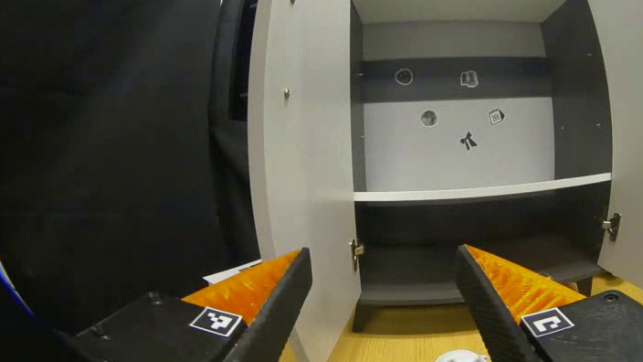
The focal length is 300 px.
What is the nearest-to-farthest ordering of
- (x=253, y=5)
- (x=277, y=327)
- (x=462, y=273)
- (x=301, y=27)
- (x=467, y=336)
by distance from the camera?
(x=277, y=327) < (x=462, y=273) < (x=301, y=27) < (x=467, y=336) < (x=253, y=5)

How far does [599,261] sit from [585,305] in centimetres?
51.1

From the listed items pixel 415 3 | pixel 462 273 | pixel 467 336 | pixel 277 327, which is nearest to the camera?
pixel 277 327

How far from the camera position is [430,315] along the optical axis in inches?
20.70

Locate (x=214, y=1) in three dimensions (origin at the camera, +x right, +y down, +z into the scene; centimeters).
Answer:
(-45.3, -70.4, 84.6)

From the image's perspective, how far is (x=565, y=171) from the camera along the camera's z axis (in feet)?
1.643

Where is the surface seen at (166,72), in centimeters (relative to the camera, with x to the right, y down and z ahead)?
(-50.6, -33.8, 76.6)

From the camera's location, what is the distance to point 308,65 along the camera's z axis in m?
0.271

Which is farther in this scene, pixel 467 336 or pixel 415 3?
pixel 415 3

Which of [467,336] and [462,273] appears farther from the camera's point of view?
[467,336]

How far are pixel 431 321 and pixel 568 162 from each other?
1.639ft

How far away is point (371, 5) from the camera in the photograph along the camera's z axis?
530 millimetres

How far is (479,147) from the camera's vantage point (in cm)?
61.3

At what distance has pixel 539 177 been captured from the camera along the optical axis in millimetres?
582

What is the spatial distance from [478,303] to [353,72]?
526mm

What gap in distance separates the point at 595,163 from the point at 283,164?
55.8 cm

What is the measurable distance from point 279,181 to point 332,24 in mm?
256

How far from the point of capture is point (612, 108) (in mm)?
290

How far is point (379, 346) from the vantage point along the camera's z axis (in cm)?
45.5

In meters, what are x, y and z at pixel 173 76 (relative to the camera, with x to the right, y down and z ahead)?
(-0.493, -0.334, 0.791)

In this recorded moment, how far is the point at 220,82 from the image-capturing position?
0.940 m

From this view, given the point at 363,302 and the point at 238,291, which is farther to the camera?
the point at 363,302

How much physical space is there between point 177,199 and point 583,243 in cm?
106.6
